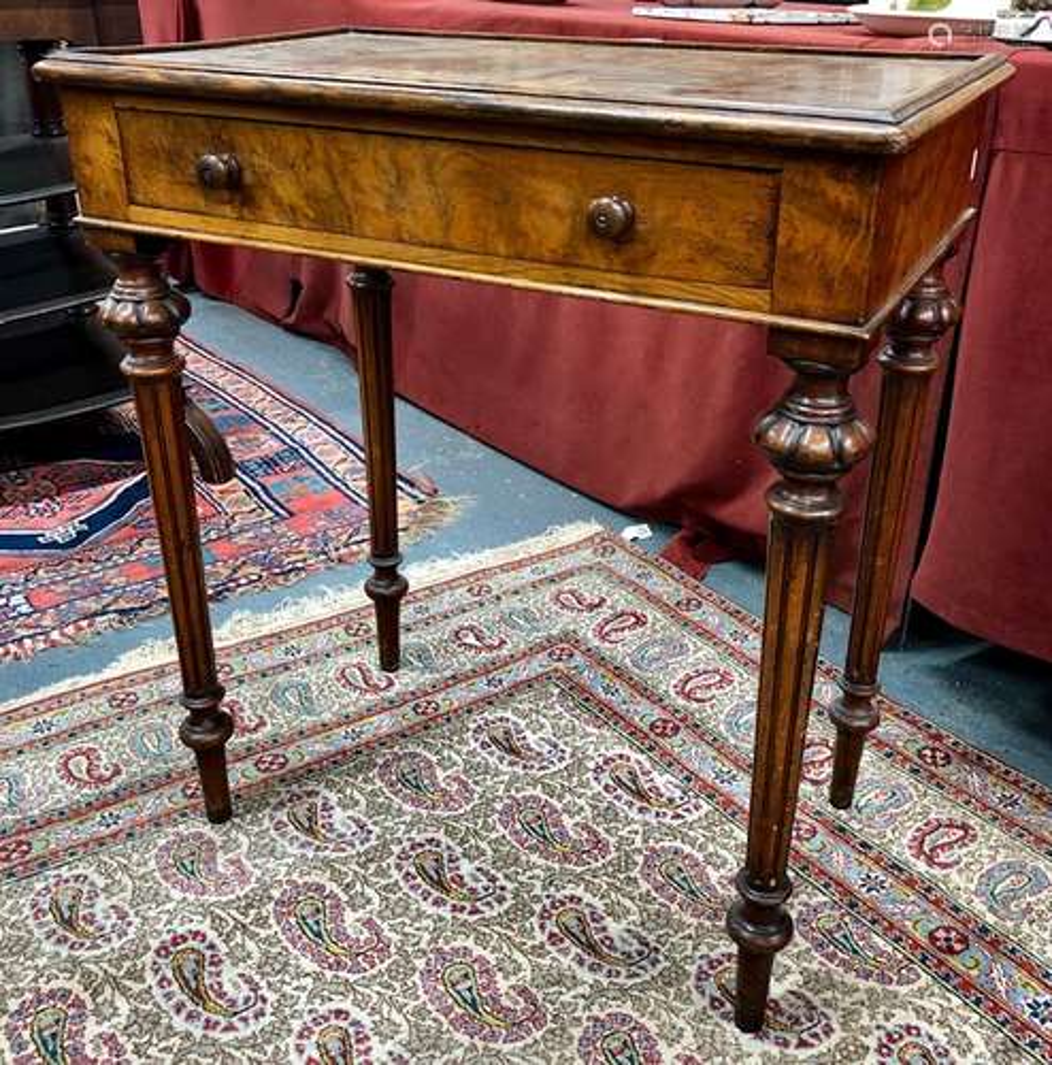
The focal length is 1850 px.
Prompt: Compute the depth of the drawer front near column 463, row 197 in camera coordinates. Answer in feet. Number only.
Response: 5.3

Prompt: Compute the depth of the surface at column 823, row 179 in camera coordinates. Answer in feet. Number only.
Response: 4.7

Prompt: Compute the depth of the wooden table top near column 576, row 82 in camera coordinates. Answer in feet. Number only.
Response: 5.4

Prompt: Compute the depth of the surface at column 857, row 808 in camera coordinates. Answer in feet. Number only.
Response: 6.9

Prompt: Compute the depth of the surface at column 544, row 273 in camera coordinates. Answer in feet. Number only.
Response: 5.2

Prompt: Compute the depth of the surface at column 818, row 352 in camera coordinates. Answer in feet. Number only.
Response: 4.9

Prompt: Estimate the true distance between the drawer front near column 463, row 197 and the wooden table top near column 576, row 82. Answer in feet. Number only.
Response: 0.5

